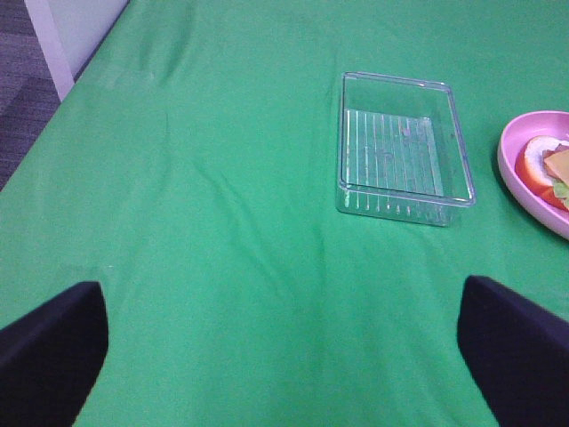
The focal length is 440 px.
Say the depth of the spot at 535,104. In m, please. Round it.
Roughly 0.61 m from the viewpoint.

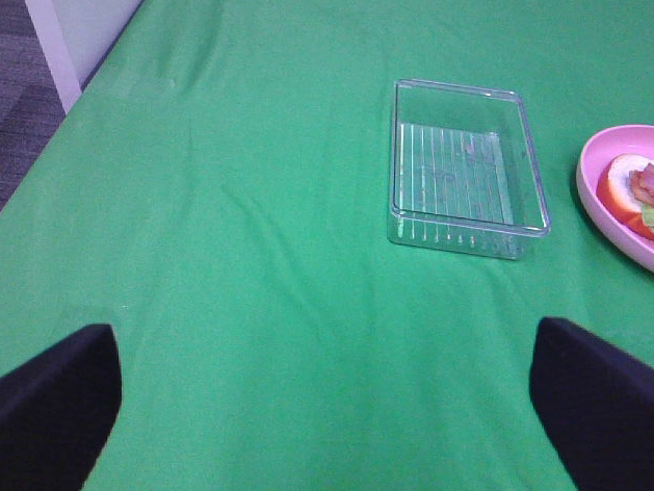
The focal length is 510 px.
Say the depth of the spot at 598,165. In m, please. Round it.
Roughly 0.53 m from the viewpoint.

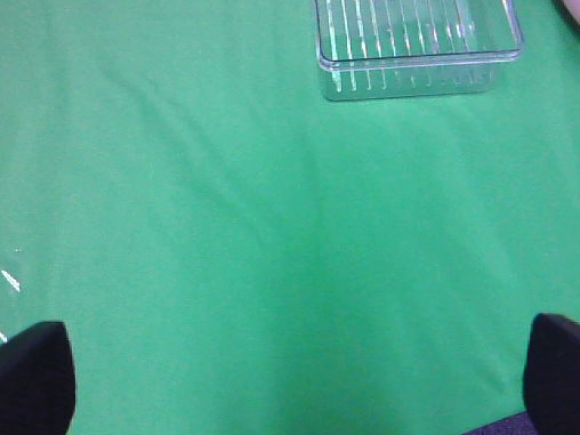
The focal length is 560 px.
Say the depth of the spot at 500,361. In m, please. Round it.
Roughly 0.33 m from the viewpoint.

